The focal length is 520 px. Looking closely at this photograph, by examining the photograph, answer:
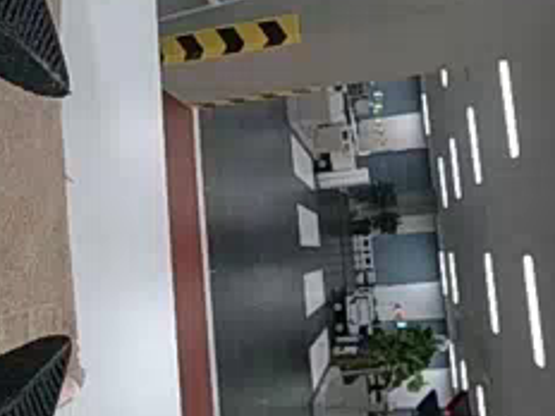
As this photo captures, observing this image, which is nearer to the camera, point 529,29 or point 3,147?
point 3,147

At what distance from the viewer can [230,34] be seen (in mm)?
2275

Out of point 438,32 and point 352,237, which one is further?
point 352,237

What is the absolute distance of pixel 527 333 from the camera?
6443 mm

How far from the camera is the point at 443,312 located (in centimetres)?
930.4

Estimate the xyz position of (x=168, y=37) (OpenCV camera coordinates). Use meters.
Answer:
(-0.487, -0.763, 2.314)

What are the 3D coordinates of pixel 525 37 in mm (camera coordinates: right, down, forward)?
(1161, -803, 2447)

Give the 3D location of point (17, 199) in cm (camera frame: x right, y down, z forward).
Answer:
(-18.7, -0.6, 37.0)

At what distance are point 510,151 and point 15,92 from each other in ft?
22.12

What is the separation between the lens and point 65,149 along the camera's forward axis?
1.456 ft

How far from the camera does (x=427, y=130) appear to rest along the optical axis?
939.1 cm

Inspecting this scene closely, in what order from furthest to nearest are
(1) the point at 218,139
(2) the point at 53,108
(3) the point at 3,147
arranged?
(1) the point at 218,139 → (2) the point at 53,108 → (3) the point at 3,147

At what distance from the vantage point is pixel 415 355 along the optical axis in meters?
8.53

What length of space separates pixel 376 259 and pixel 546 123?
4983mm

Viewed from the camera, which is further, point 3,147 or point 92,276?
point 92,276

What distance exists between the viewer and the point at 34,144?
1.289 ft

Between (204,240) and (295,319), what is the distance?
287.5 cm

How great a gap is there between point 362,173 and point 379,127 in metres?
1.07

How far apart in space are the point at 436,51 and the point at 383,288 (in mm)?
7351

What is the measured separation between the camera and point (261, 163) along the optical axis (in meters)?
5.02

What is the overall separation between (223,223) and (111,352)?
10.400ft

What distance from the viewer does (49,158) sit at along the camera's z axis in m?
0.41

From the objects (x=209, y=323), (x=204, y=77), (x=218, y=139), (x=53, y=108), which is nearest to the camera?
(x=53, y=108)
